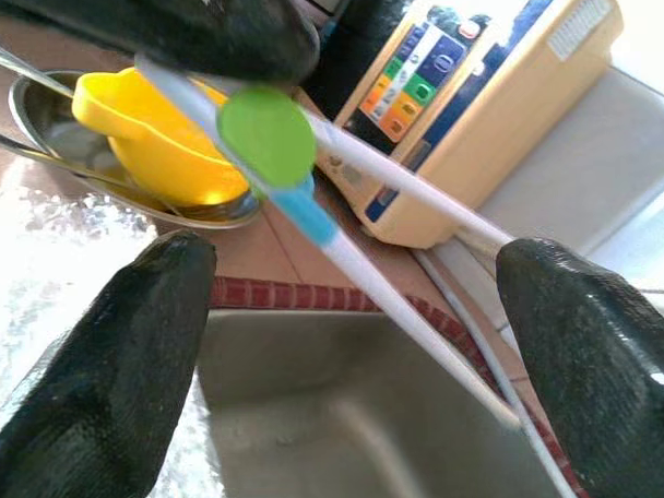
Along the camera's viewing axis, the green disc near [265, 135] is 10 centimetres out.
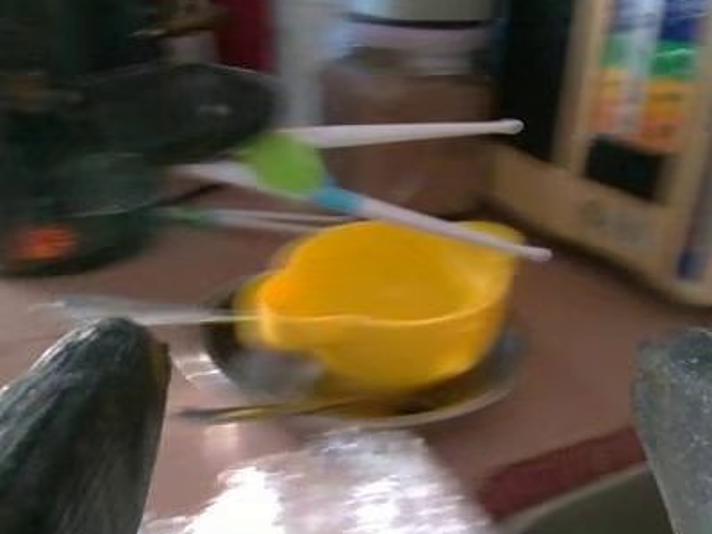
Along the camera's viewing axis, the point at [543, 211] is 51 centimetres out.
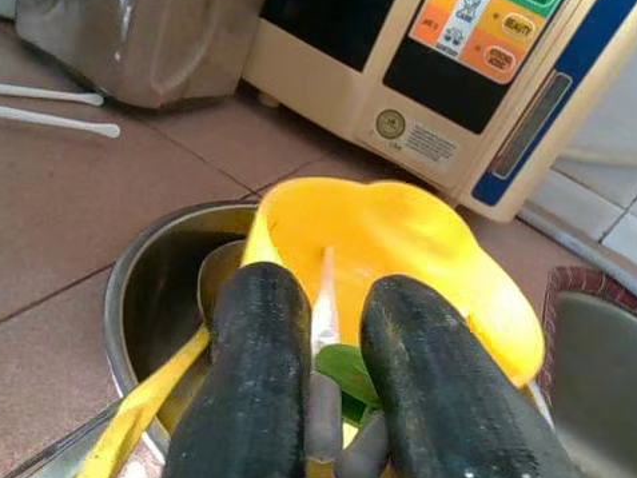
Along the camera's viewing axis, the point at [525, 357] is 18 centimetres out.
